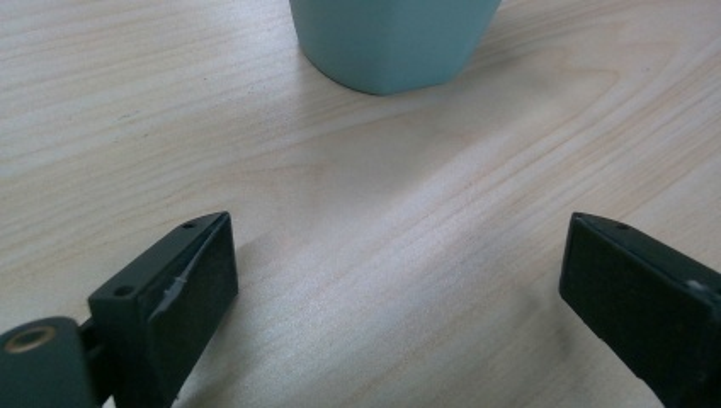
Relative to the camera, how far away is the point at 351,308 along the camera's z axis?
10.0 cm

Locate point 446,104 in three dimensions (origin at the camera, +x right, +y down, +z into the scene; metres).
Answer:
(0.032, -0.037, 0.138)

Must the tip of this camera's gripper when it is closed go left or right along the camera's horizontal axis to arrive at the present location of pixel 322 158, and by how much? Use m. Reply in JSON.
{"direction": "left", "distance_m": 0.022}

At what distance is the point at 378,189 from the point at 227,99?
63 millimetres

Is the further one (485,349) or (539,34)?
(539,34)

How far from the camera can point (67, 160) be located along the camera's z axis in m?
0.113

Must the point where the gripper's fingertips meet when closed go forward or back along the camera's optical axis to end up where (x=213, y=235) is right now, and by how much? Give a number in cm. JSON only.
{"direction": "back", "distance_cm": 3.8}

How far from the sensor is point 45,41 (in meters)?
0.135

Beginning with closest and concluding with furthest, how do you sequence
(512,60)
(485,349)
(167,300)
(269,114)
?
1. (167,300)
2. (485,349)
3. (269,114)
4. (512,60)

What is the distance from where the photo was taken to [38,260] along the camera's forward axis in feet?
0.322

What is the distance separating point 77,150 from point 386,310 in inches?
4.23

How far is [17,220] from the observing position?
0.338ft

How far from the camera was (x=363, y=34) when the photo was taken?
0.366 feet

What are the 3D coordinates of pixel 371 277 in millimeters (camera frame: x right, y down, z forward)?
(3, 21, 104)

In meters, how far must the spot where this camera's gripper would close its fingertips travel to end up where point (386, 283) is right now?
0.018

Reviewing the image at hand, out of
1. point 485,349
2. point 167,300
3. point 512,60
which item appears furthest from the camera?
point 512,60

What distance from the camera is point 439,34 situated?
114 mm

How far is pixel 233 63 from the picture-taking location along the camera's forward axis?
138 mm

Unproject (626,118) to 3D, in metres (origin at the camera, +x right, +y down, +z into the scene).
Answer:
(0.104, -0.034, 0.143)

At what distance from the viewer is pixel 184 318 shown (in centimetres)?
6.5

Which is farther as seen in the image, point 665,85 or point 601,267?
point 665,85

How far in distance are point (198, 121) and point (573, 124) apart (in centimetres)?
13.6

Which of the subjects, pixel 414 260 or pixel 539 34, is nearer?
pixel 414 260

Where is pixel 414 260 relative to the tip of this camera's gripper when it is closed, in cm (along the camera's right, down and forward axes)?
(0.6, 0.9, -0.6)

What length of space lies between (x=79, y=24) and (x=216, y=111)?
72 millimetres

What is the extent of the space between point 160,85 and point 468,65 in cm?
11.7
